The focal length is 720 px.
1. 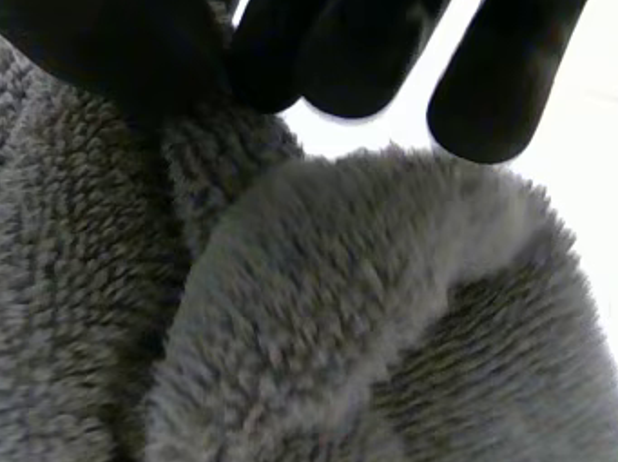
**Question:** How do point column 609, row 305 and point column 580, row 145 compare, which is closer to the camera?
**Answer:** Point column 609, row 305

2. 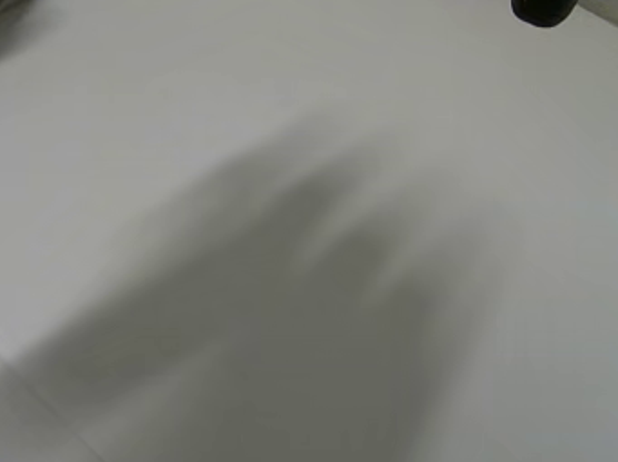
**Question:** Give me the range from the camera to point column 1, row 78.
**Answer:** 308 mm

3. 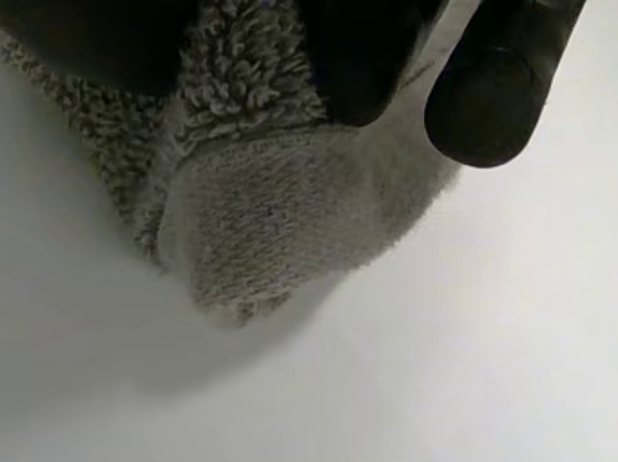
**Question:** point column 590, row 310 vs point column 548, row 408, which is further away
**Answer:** Point column 590, row 310

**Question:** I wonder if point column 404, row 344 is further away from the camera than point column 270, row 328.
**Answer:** Yes

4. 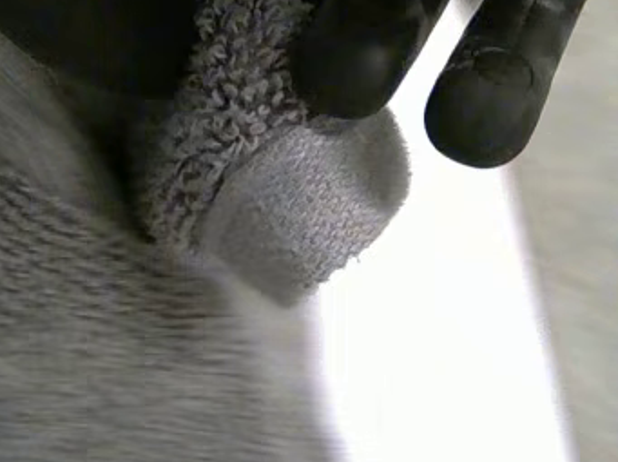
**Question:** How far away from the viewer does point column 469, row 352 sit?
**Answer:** 482 mm

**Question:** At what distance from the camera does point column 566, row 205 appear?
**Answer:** 697 mm

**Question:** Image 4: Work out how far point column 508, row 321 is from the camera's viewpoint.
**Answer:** 580 mm

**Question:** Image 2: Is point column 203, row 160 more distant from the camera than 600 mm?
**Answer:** No

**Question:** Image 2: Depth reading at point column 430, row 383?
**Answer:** 283 mm

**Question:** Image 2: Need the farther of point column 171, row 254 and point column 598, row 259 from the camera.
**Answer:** Point column 598, row 259

